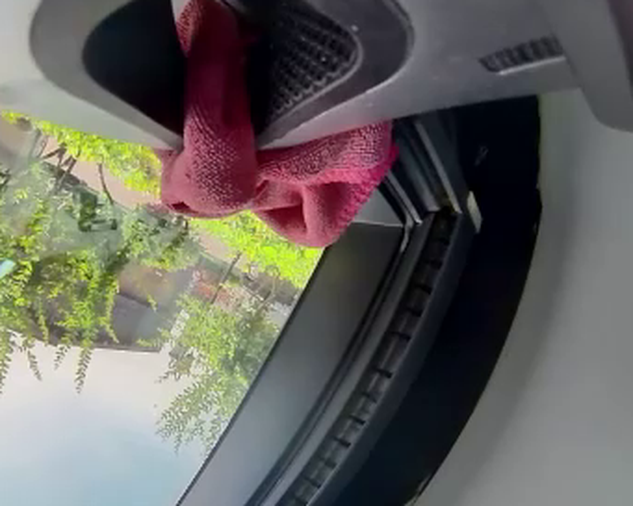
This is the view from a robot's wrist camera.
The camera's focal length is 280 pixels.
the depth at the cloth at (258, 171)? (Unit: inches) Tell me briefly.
The depth is 3.8 in.
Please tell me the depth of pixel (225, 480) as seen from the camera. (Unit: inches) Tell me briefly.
6.1 in or so.
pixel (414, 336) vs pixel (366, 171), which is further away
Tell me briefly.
Pixel (414, 336), it's more distant.
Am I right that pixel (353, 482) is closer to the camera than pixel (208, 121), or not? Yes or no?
no
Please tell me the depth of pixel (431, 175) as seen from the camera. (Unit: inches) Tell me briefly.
Looks like 5.8 in.
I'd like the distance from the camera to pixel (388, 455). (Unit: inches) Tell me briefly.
Pixel (388, 455) sits about 5.9 in away.
